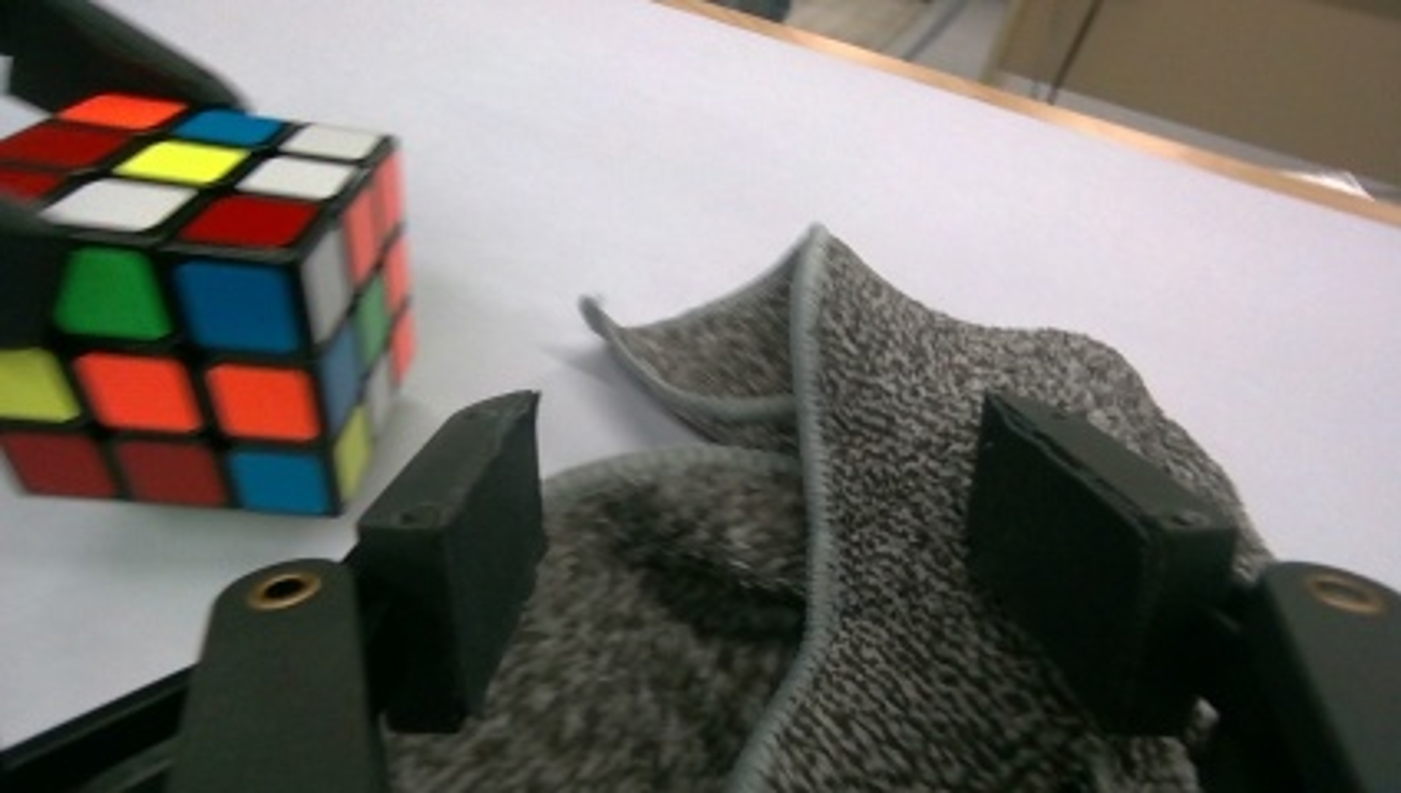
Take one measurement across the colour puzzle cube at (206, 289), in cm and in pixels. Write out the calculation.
True size ≈ 7.5 cm
Edges: (206, 110), (206, 503)
Apparent size = 503 - 110 = 393 px
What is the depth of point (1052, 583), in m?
0.080
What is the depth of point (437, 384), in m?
0.189
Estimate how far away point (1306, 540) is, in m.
0.183
